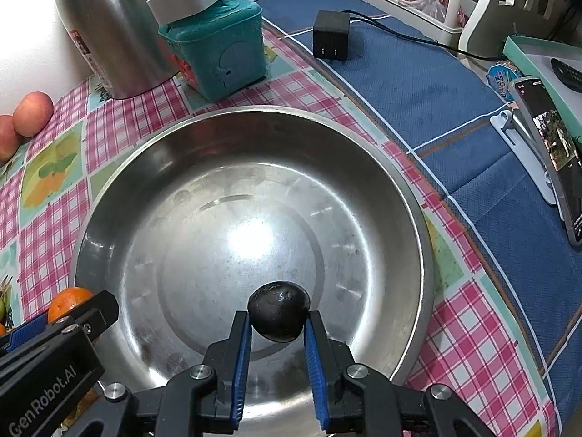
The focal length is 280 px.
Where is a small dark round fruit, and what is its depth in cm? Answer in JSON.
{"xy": [279, 307], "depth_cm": 11.2}
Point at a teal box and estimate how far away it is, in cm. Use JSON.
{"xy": [216, 47], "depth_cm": 18.4}
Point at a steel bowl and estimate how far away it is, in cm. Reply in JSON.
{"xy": [236, 200], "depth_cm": 20.1}
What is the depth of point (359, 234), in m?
0.177
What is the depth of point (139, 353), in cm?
16.7
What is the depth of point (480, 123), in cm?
20.5
